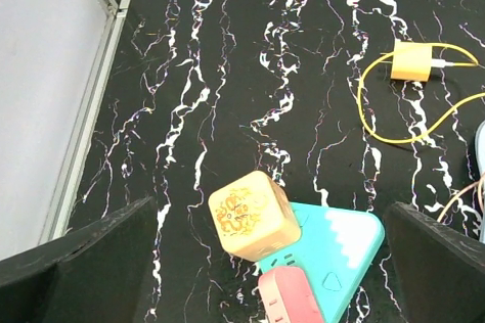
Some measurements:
Decreasing the gripper's distance from the yellow cube located at (256,222) requires a lateral move to the left.
The way the yellow cube located at (256,222) must go, vertically in the frame, to land at the yellow plug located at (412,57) is up.
In image terms, the vertical direction the pink adapter must move to reach the yellow plug is up.
Compared with the pink adapter, the yellow plug is, in distance from the camera, farther.
